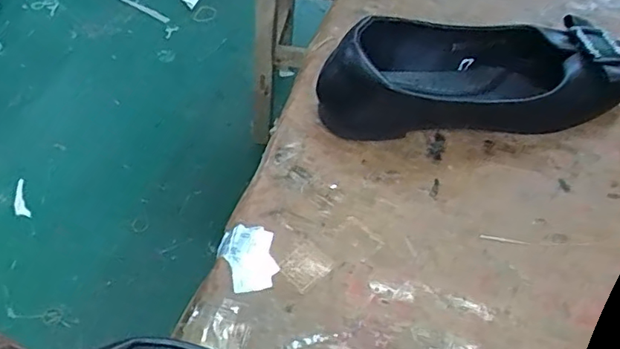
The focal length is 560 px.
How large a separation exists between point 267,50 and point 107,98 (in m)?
0.541

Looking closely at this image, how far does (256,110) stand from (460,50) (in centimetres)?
102.6

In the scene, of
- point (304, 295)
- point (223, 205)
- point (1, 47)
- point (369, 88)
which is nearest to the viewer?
point (304, 295)

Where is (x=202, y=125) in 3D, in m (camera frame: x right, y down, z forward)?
(-0.263, -0.121, 1.367)

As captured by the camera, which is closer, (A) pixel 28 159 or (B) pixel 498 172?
(B) pixel 498 172

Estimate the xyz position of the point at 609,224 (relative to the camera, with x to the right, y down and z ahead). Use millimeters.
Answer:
(178, 30, 333)

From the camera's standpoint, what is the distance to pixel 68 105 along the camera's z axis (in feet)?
4.618

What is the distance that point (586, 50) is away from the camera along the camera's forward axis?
373mm

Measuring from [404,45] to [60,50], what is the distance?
55.19 inches

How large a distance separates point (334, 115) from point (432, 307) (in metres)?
0.138

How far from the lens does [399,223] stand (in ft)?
1.085

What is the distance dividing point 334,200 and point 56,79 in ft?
4.416

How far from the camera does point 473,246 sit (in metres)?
0.323

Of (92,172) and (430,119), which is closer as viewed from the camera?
(430,119)

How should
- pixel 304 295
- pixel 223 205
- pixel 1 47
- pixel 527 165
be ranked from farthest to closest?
pixel 1 47 > pixel 223 205 > pixel 527 165 > pixel 304 295

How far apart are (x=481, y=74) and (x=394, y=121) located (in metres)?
0.097

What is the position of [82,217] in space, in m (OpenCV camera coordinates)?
(-0.473, 0.089, 1.159)

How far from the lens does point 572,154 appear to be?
374 mm

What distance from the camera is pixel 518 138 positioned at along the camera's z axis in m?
0.379

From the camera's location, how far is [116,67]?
149.8 cm

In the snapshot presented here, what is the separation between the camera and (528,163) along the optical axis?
36.6 cm

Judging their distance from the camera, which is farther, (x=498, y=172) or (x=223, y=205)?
(x=223, y=205)

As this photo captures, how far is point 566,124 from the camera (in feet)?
1.258
